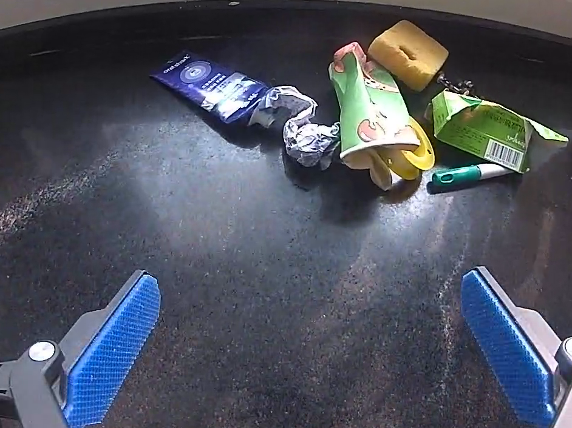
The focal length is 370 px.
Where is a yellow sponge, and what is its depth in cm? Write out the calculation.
Location: (408, 54)
Opposite edges: (382, 32), (437, 76)
Size in pixels = √((437 − 382)² + (76 − 32)²) = 70 px
True size ≈ 6.6 cm
Distance from the camera = focal length × true size / size in pixels = 370 × 6.6 / 70 = 34.9 cm
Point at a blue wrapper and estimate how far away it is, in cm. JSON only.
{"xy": [208, 85], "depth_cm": 33.9}
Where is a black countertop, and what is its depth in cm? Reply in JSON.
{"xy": [245, 259], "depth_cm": 26.9}
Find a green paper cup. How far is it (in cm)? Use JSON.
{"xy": [366, 114], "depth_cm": 26.9}
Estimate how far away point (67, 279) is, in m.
0.24
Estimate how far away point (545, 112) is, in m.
0.39
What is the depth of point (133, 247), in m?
0.26
